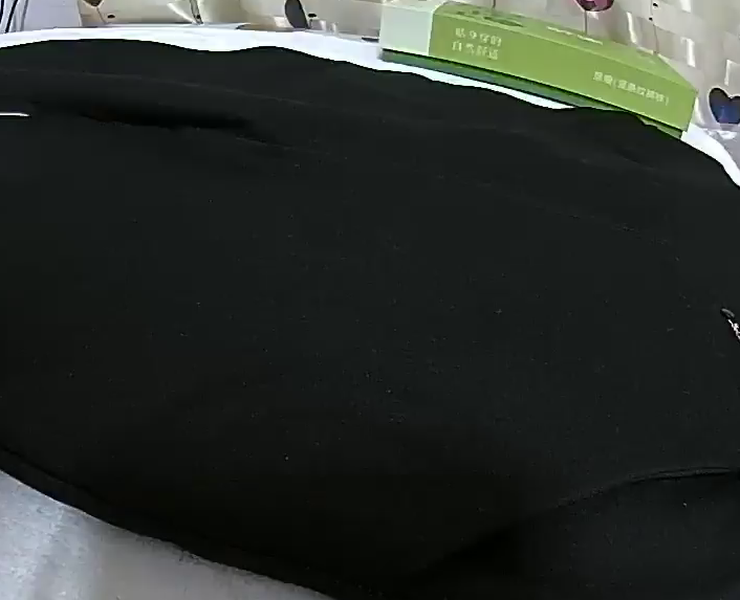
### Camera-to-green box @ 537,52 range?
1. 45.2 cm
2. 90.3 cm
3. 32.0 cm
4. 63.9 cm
1.

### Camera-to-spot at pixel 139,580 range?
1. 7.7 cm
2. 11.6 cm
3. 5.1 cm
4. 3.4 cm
2.

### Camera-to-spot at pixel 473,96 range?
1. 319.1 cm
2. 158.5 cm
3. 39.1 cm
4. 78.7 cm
3.

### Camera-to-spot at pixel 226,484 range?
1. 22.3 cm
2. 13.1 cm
2.

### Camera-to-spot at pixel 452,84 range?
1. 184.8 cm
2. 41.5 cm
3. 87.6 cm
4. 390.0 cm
2.

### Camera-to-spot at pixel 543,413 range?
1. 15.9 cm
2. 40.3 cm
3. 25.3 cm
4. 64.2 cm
1.

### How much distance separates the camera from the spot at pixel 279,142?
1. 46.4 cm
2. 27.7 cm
2.

